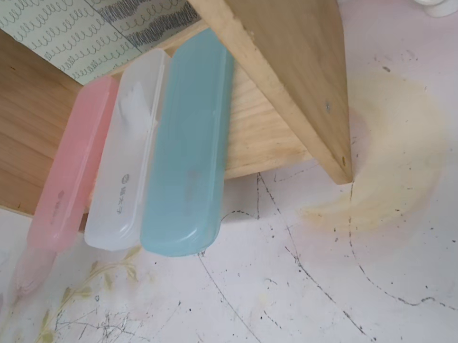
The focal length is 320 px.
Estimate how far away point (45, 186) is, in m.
0.404
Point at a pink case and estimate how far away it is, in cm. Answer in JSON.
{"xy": [61, 202], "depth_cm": 36.5}
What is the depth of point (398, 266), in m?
0.235
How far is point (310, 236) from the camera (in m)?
0.280
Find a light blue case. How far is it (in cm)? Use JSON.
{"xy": [181, 221], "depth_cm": 24.9}
